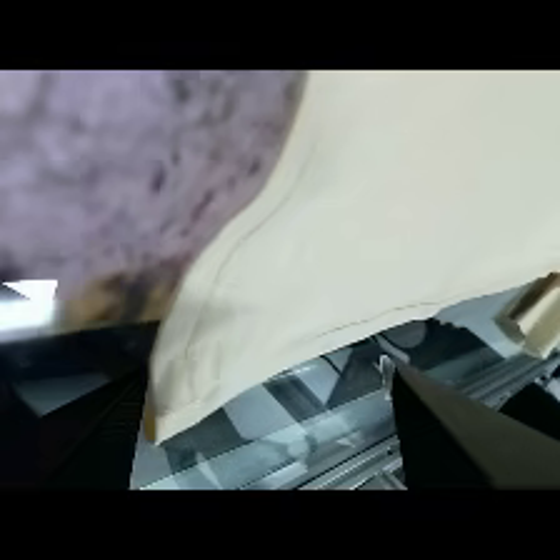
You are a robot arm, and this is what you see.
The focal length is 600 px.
Question: How far does the surface at 286,471 lie from the point of view of this shot?
Answer: 34 cm

Question: How far does the surface at 46,346 lie from the point of view of this shot?
Answer: 14 cm

Question: How far does the surface at 28,101 lie from the point of view of this shot?
Answer: 10 cm

Question: How far does the surface at 358,408 lie from the point of view of this shot?
Answer: 35 cm

Question: How far does the surface at 63,171 lie from the point of view of this shot?
Answer: 11 cm

Question: How far does the surface at 361,426 lie from the point of view of this shot?
Answer: 38 cm

Question: depth from camera for the surface at 26,243
Answer: 11 cm

